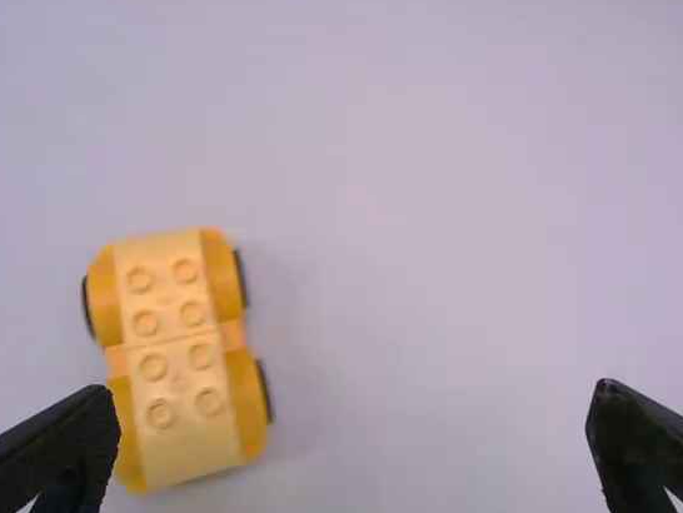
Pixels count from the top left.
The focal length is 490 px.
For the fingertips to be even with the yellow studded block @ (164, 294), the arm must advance 7.8 cm.
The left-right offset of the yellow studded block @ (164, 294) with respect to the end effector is 6.7 cm to the left.
